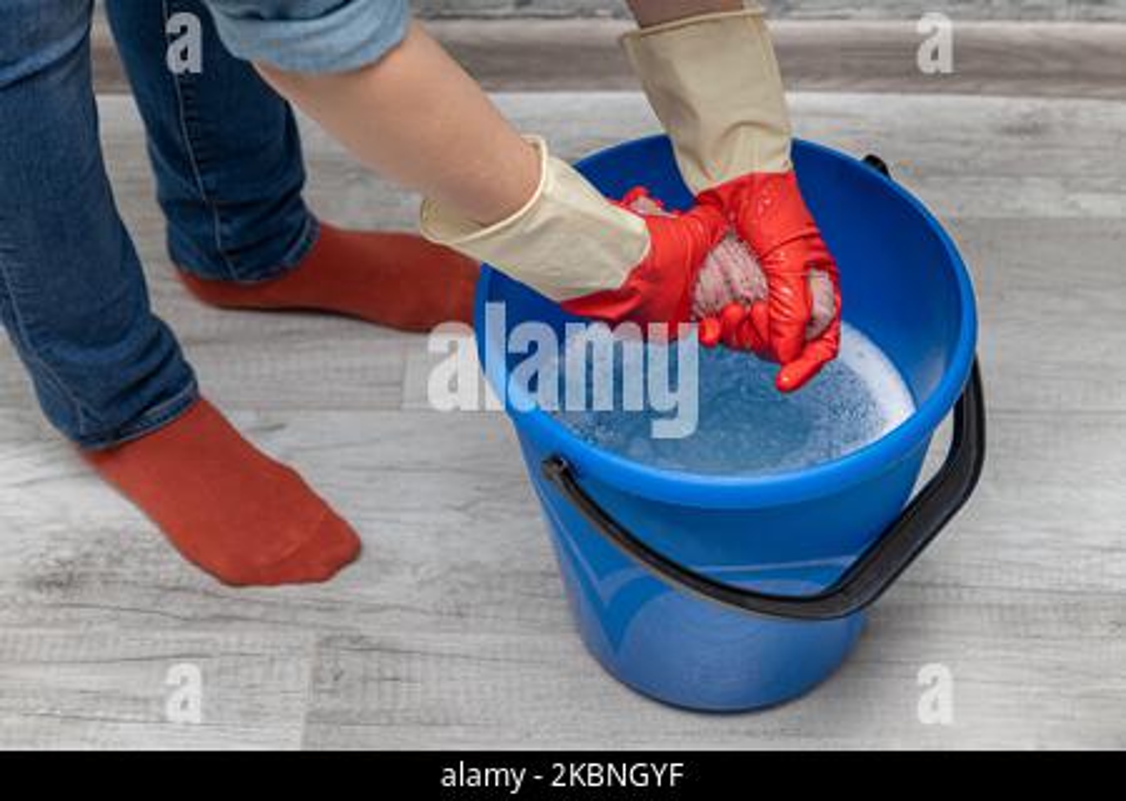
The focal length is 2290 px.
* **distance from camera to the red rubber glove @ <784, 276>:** 1.34 metres
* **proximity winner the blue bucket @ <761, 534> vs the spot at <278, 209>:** the blue bucket @ <761, 534>
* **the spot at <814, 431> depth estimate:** 1.48 metres
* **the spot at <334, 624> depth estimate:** 1.57 metres
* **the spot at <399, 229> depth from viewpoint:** 1.86 metres
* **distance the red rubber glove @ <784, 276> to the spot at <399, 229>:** 0.58 metres
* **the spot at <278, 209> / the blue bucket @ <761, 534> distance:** 0.57 metres
